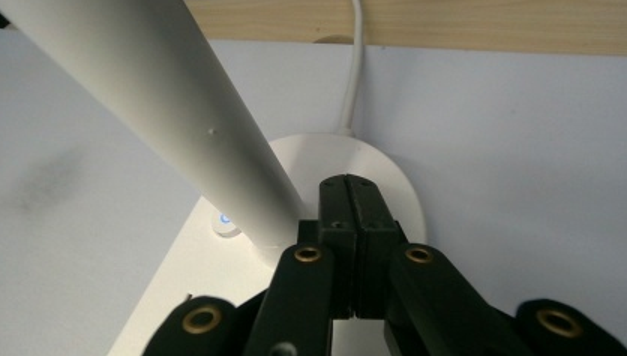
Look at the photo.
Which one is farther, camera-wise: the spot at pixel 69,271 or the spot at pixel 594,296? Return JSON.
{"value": "spot at pixel 69,271"}

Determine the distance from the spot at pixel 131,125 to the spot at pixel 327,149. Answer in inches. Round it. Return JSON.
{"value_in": 4}

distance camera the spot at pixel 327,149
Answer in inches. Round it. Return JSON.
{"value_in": 6}

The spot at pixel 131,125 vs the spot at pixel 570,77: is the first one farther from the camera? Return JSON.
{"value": false}

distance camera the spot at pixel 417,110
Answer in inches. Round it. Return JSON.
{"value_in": 7}

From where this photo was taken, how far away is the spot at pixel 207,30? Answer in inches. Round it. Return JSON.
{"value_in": 12}

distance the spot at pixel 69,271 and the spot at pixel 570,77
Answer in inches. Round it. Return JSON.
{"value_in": 12}

